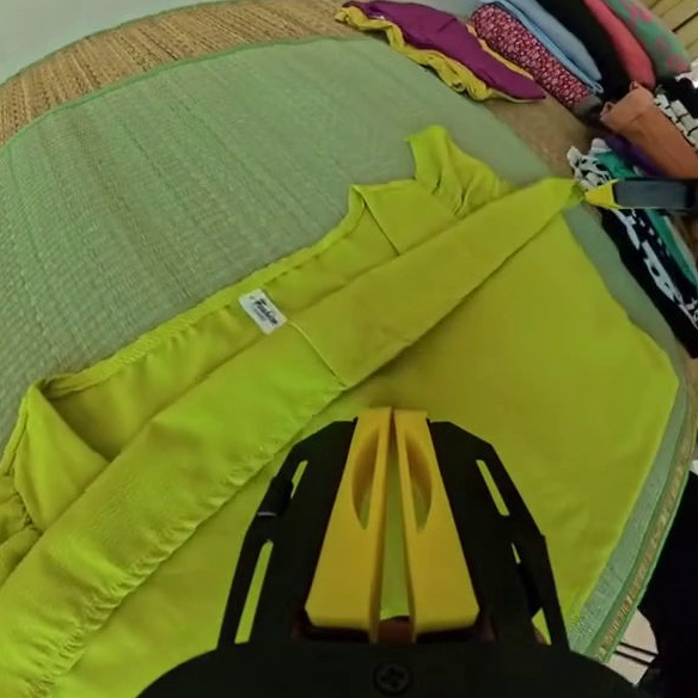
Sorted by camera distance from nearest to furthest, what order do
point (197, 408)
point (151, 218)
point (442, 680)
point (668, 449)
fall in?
point (442, 680) → point (197, 408) → point (151, 218) → point (668, 449)

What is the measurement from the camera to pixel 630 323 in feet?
1.125

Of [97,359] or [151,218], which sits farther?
[151,218]

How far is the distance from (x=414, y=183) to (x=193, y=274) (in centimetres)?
21.6

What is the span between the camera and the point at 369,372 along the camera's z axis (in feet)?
0.722

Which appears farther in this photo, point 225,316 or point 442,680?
point 225,316

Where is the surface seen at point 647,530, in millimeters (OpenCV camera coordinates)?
(349, 194, 252)

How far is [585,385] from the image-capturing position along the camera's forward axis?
28.5 centimetres

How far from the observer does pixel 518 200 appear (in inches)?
13.71

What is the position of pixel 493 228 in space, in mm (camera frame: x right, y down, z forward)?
(140, -127, 316)

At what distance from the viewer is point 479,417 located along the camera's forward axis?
239mm

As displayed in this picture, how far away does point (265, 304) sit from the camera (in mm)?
230

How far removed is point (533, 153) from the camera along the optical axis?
481 millimetres

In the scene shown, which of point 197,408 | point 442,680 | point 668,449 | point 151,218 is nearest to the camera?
point 442,680

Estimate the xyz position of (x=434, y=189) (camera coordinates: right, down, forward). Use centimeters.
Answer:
(8.0, -16.3, 31.9)

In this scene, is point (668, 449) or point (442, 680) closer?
point (442, 680)

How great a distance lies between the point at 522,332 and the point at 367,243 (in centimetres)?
15.8

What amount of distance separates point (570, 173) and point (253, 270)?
0.602 meters

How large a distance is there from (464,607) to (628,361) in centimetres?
40.8

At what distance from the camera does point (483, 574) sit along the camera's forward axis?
0.187 ft

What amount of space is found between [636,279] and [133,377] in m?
0.678

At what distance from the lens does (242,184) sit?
0.927ft

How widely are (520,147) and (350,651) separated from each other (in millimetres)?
641
